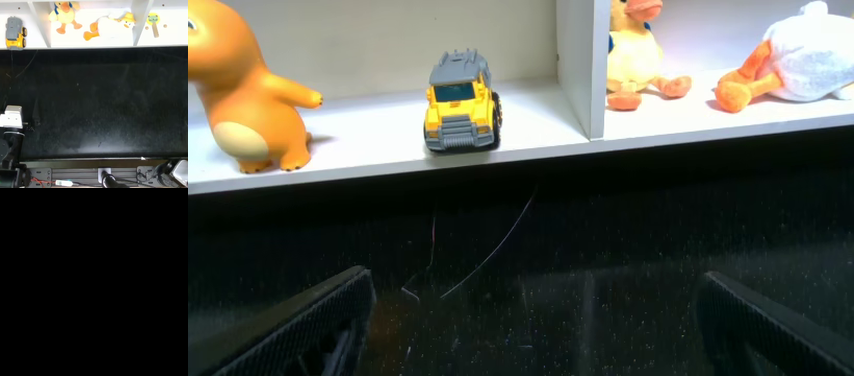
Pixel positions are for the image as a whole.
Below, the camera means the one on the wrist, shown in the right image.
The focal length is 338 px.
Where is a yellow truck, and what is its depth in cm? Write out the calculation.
Pixel: (463, 104)
Edges: (459, 53), (463, 151)
Size in pixels = sqrt((463 - 459)**2 + (151 - 53)**2) = 98 px
Physical size ~ 7.8 cm
Distance = focal length * physical size / size in pixels = 338 * 7.8 / 98 = 26.9 cm
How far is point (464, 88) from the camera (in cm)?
24.9
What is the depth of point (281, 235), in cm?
37.8
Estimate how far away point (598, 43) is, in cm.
25.9
